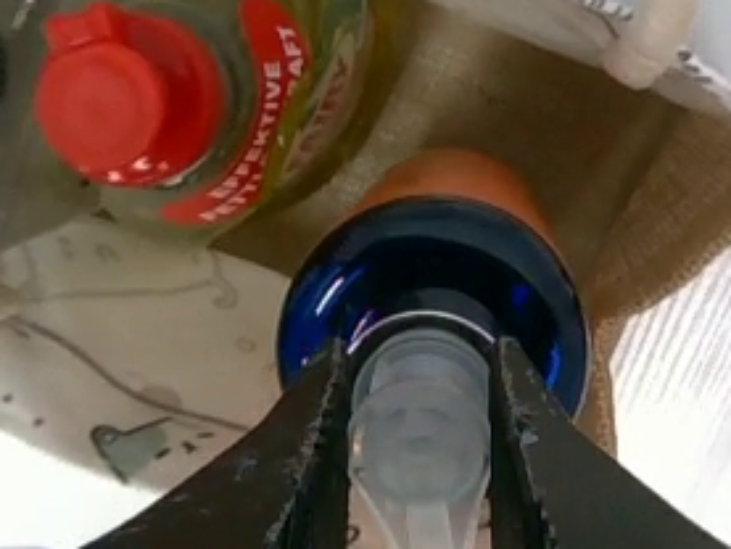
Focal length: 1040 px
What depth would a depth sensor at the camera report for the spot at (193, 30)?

The spot at (193, 30) sits 183 mm from the camera.

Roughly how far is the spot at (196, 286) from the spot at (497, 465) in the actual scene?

The real-world distance between the spot at (196, 286) and the spot at (497, 465) is approximately 207 mm.

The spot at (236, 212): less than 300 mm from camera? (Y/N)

Y

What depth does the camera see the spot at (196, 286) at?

Along the camera's viewing axis, the spot at (196, 286) is 295 mm out.

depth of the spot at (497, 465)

From the lens, the spot at (497, 465) is about 97 mm away.

